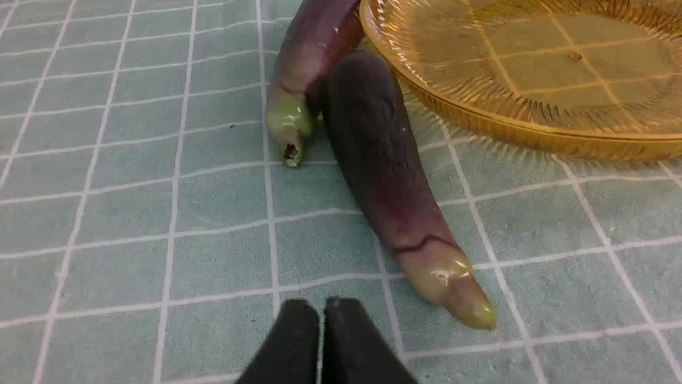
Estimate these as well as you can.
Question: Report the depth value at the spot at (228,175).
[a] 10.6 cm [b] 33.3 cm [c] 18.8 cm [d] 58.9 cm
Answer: b

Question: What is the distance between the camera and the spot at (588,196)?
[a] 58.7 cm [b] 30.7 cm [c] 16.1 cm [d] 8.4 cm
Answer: b

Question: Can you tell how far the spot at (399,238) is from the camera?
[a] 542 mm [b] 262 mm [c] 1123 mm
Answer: b

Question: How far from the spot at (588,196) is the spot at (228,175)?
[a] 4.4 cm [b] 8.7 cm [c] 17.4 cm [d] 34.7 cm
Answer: c

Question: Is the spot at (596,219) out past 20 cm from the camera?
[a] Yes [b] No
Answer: a

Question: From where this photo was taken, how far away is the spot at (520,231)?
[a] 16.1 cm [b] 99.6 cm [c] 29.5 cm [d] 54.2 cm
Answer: c

